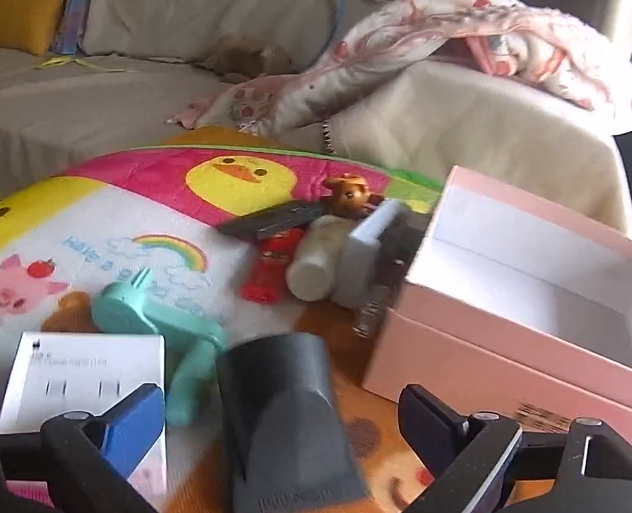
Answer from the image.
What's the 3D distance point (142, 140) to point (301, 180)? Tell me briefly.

The actual distance between point (142, 140) and point (301, 180) is close to 373 millimeters.

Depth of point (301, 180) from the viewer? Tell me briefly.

Seen from the camera, point (301, 180) lies at a depth of 448 millimeters.

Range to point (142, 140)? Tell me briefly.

In camera coordinates, point (142, 140) has a depth of 693 millimeters.

